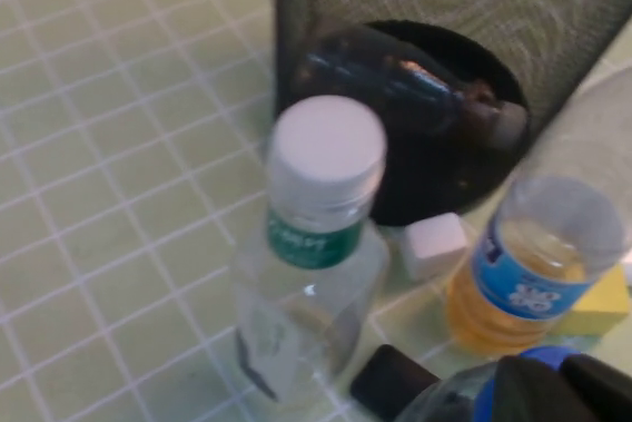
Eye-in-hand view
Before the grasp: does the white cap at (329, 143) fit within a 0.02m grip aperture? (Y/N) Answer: N.
